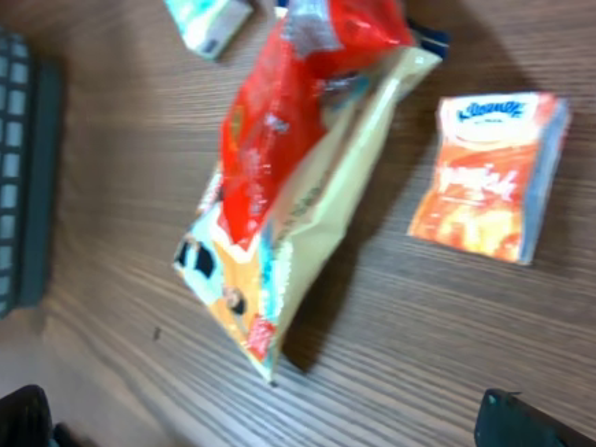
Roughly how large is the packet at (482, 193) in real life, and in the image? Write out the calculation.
True size ≈ 7.1 cm
Opposite edges: (468, 249), (509, 94)
Apparent size = √((509 − 468)² + (249 − 94)²) = 160 px
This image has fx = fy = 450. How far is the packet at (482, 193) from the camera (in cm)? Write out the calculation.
Distance = focal length × true size ÷ apparent size = 450 × 7.1 ÷ 160 = 20.0 cm
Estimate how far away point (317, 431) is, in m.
0.288
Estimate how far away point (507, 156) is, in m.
0.192
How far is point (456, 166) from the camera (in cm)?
20.5
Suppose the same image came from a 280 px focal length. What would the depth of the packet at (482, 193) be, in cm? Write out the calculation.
Distance = focal length × true size ÷ apparent size = 280 × 7.1 ÷ 160 = 12.4 cm
